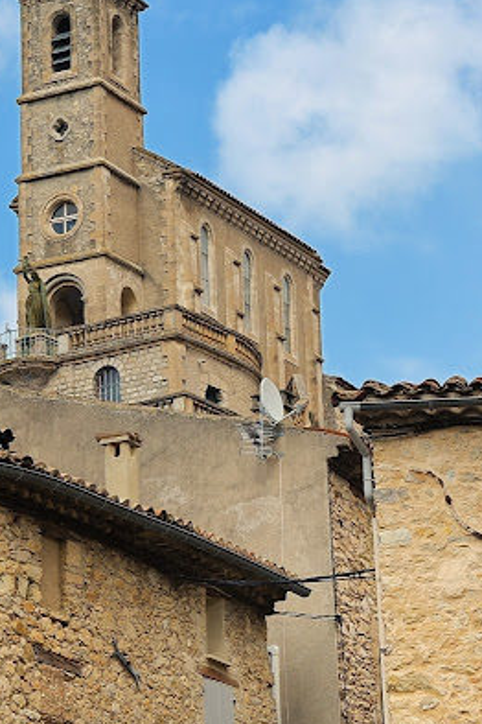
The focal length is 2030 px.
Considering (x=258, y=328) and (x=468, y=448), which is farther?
(x=258, y=328)

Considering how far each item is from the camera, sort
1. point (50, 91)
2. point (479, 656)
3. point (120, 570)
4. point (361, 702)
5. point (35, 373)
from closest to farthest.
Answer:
point (479, 656), point (120, 570), point (361, 702), point (35, 373), point (50, 91)

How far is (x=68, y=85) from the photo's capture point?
7537cm

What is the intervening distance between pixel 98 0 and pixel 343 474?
5269 centimetres

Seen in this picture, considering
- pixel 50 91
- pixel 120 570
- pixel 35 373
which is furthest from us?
pixel 50 91

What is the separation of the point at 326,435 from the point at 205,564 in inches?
178

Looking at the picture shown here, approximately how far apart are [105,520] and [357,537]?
7.42m

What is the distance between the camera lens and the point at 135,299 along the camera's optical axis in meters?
74.8

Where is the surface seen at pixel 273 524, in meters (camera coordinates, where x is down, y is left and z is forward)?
(2.07, -0.41, 25.93)

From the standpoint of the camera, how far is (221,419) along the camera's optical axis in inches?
1055

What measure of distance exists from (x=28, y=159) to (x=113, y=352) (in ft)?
51.6

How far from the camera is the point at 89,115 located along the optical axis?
246ft

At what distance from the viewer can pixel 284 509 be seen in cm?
2589

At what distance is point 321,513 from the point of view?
25686 millimetres

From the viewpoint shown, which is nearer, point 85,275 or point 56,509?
point 56,509

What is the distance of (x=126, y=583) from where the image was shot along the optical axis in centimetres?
2035

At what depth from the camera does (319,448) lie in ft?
85.1

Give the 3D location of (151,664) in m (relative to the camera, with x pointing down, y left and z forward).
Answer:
(3.09, 0.91, 20.65)

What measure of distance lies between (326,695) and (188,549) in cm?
490

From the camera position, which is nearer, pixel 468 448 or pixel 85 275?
pixel 468 448

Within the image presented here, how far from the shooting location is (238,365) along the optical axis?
64.8 meters

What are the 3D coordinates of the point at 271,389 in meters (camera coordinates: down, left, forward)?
(0.35, -0.38, 25.70)

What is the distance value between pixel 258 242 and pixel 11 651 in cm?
6040
